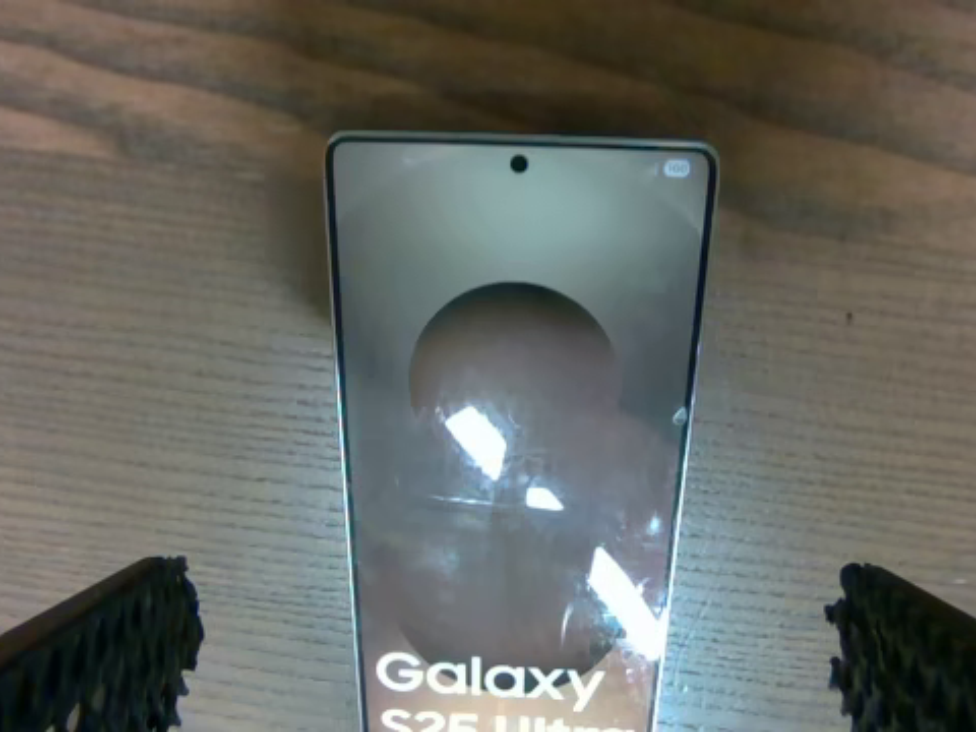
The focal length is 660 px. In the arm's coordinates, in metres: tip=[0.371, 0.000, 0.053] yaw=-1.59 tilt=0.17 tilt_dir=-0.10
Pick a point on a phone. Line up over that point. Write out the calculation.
Phone: pixel (521, 242)
Where the gripper would land: (522, 452)
Error right in the image ≈ -0.001 m
Error up in the image ≈ 0.045 m
Image right, in the arm's axes = (cos(yaw), sin(yaw)) = (cos(-1.59), sin(-1.59)) = (-0.019, -1.000)
Image up, in the arm's axes = (-sin(yaw), cos(yaw)) = (1.000, -0.019)
Move = error right * image right + error up * image up = -0.001 * (-0.019, -1.000) + 0.045 * (1.000, -0.019) = (0.045, 0.000) m
New position = tip + move = (0.371, 0.000) + (0.045, 0.000) = (0.416, 0.000) m
Distance to move = sqrt(0.045^2 + 0.000^2) = 0.045 m
Lined up before moving (within 0.02 m)? 0.045 >= 0.02, so no
